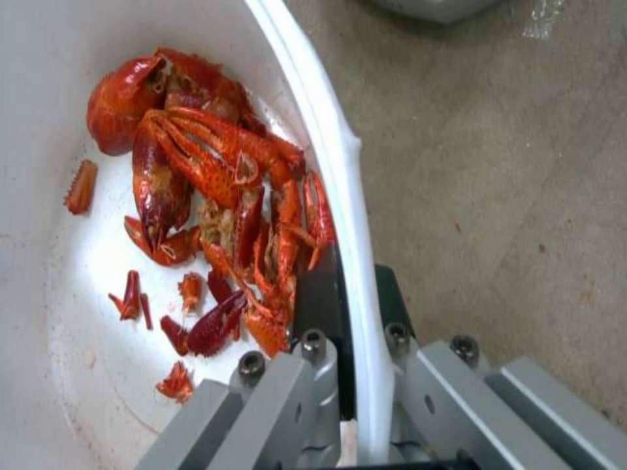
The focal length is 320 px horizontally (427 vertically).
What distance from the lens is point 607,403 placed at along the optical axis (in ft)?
2.05

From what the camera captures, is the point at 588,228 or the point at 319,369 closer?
the point at 319,369

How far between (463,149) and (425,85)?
13.0 centimetres

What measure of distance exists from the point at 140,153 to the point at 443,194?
0.63m

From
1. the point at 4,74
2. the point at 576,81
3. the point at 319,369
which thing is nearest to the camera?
the point at 319,369

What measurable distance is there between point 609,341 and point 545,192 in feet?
0.80

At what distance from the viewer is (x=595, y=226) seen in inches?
23.68

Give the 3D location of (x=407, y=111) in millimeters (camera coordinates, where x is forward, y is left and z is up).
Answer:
(695, -204, 205)

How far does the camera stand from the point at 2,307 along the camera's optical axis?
0.18 metres

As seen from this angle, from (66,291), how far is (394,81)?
0.67 m

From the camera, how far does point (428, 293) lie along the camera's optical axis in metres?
0.71

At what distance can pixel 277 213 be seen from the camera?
0.16 metres

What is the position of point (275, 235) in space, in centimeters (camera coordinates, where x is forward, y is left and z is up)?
(16.0, 1.9, 0.0)

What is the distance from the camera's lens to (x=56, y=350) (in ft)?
0.63

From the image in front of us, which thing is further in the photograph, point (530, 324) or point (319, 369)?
point (530, 324)

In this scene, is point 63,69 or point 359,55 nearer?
point 63,69

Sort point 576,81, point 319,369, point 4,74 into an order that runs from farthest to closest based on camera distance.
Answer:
1. point 576,81
2. point 4,74
3. point 319,369

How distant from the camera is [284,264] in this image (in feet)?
0.51

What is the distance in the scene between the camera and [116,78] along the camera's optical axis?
17.2 centimetres

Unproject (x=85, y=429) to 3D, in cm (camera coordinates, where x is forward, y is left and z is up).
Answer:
(18.8, 13.7, -8.7)

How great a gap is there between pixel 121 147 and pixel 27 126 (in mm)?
47

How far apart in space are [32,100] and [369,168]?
0.63 metres

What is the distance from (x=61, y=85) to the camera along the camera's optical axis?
0.17 metres
